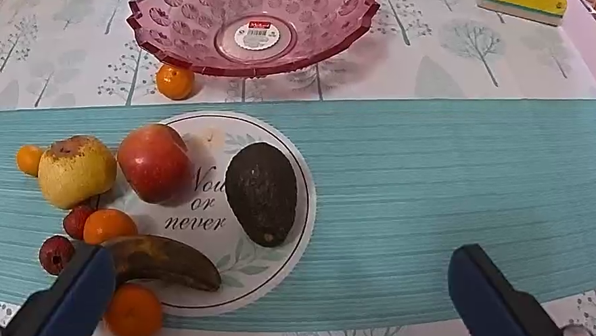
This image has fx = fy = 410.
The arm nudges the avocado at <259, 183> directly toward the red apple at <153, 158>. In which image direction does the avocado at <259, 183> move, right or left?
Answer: left
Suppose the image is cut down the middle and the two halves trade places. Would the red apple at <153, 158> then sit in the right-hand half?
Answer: yes
